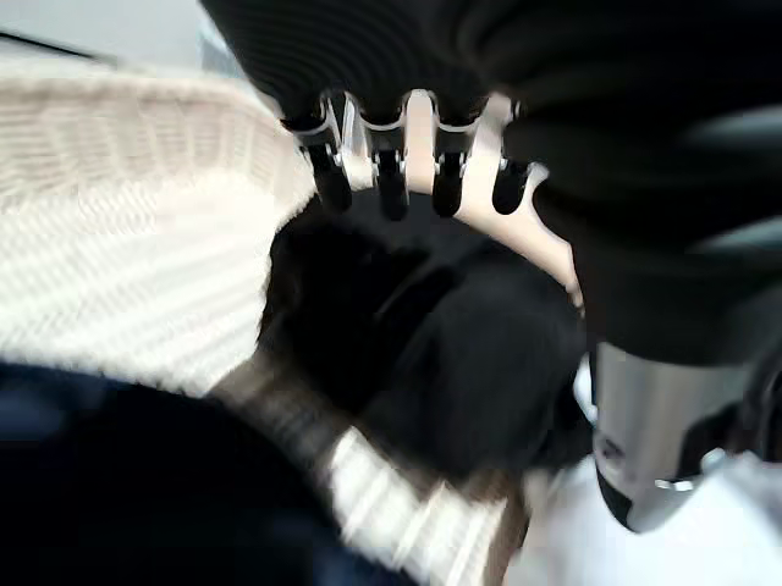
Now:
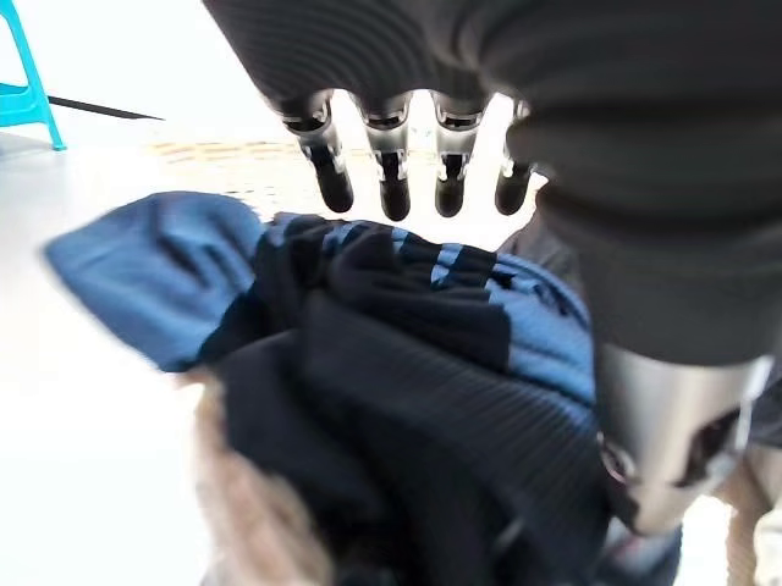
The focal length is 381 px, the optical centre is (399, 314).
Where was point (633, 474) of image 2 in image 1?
on the gripper
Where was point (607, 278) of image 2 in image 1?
on the gripper
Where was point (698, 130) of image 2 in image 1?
on the gripper
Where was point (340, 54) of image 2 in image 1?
on the gripper
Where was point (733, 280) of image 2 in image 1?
on the gripper
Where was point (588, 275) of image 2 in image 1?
on the gripper
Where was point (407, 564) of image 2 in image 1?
out of view
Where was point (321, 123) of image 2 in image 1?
on the gripper
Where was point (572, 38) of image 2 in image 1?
on the gripper
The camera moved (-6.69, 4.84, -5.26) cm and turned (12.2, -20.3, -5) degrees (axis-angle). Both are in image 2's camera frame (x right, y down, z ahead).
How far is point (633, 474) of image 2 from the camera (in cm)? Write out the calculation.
Match in image 1: it moves with the camera, so can't triangulate
Depth by eye ≈ 8.7 cm
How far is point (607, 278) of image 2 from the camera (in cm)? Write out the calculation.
Match in image 1: it moves with the camera, so can't triangulate
Depth by eye ≈ 6.4 cm
